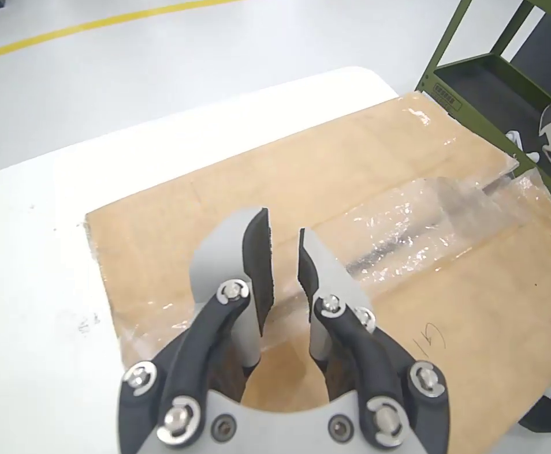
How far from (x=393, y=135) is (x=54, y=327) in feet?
1.327

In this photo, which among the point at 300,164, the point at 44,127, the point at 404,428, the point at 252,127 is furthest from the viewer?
the point at 44,127

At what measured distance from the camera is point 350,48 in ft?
5.378

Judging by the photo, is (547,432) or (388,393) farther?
(547,432)

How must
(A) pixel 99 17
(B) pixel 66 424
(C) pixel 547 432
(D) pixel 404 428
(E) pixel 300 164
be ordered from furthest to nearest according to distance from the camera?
(A) pixel 99 17
(C) pixel 547 432
(B) pixel 66 424
(E) pixel 300 164
(D) pixel 404 428

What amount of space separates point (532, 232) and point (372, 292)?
0.144 m

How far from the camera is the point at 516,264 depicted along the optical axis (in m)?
0.184

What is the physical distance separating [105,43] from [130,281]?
191.4cm

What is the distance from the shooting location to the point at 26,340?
29.3 centimetres

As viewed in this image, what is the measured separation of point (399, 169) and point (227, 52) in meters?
1.655

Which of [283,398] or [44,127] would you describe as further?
[44,127]

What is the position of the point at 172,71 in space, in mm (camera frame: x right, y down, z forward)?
(-533, -802, 1426)

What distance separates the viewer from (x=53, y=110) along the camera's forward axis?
1.256 meters

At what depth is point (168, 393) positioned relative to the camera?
2.43 inches

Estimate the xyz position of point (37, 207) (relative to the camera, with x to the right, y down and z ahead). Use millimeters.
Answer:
(-325, -27, 370)

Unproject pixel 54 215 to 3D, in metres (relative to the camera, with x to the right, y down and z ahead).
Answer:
(-0.296, -0.016, 0.366)

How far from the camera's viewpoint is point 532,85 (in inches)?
32.62

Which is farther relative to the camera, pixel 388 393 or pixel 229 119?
pixel 229 119

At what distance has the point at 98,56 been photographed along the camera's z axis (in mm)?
1454

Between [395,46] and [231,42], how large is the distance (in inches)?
40.17

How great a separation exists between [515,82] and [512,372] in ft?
3.740

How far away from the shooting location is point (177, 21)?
164.8 centimetres

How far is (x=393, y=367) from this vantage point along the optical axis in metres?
0.068
